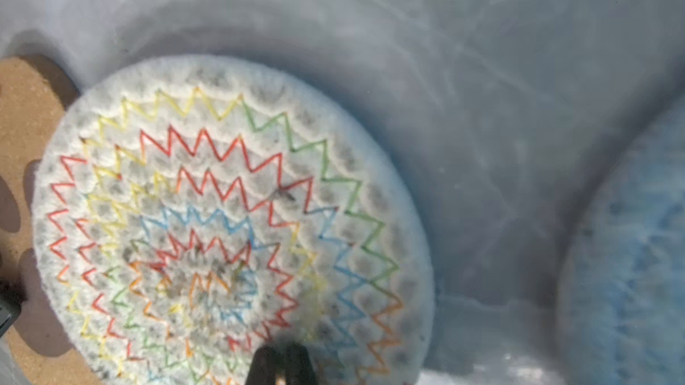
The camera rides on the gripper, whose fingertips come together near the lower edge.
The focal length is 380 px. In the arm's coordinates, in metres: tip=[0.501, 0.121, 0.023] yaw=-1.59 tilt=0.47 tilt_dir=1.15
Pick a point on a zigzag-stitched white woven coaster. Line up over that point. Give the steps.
Zigzag-stitched white woven coaster: pixel (226, 202)
Where the gripper would land: (296, 343)
Offset right in the image ~ -0.013 m
Offset up in the image ~ 0.041 m
Image right, in the arm's axes = (cos(yaw), sin(yaw)) = (cos(-1.59), sin(-1.59)) = (-0.019, -1.000)
Image up, in the arm's axes = (-sin(yaw), cos(yaw)) = (1.000, -0.019)
Move = offset right * image right + offset up * image up = -0.013 * (-0.019, -1.000) + 0.041 * (1.000, -0.019) = (0.041, 0.012) m
New position = tip + move = (0.501, 0.121) + (0.041, 0.012) = (0.542, 0.133) m
Length of the move = sqrt(0.041**2 + 0.012**2) = 0.043 m
Lined up before the move (within 0.02 m)? 0.043 >= 0.02, so no
